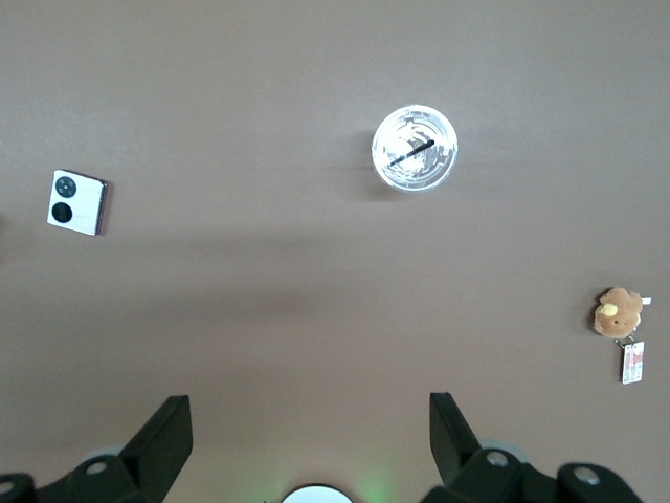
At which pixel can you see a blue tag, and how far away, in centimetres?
not in frame
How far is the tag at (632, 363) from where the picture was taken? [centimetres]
~64.6 cm
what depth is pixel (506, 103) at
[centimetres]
~58.0 cm
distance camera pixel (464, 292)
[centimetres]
~63.4 cm
